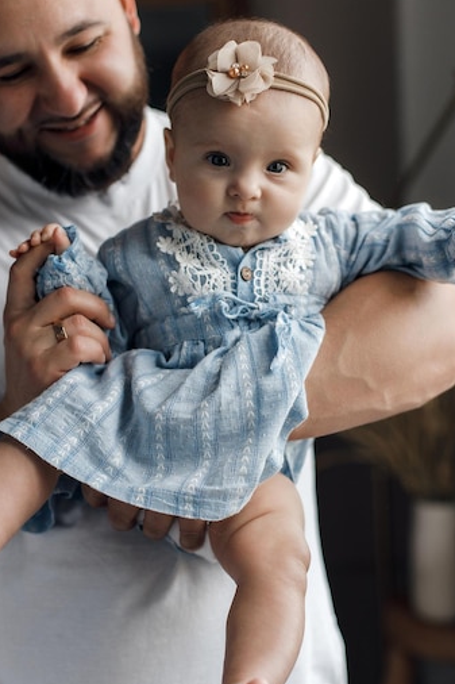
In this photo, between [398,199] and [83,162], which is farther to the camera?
[398,199]

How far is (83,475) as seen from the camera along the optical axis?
3.45ft

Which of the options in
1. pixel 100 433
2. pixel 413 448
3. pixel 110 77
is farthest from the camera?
pixel 413 448

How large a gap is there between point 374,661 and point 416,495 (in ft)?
2.32

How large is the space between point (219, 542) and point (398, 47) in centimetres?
194

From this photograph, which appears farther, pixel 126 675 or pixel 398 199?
pixel 398 199

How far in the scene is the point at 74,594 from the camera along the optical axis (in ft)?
4.18

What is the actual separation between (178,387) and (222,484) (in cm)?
10

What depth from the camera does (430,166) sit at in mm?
2767

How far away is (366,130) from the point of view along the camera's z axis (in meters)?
3.02

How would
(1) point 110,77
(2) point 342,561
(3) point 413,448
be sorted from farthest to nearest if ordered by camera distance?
(2) point 342,561 > (3) point 413,448 > (1) point 110,77

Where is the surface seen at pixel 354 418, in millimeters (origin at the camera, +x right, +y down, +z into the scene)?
(136, 81, 1187)

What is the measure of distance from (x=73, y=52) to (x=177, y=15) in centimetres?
188

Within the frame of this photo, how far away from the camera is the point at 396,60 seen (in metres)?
2.84

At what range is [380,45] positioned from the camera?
2.99 m

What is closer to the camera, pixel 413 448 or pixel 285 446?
pixel 285 446

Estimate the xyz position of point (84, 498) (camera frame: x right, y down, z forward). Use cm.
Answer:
(-16, 17, 123)

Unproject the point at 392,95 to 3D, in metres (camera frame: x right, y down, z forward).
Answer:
(0.45, -0.67, 3.01)

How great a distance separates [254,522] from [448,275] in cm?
32

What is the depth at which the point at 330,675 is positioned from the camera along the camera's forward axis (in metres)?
1.38

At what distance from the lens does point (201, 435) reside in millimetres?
1066

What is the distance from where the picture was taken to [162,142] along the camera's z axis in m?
1.43

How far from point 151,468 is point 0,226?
446 millimetres
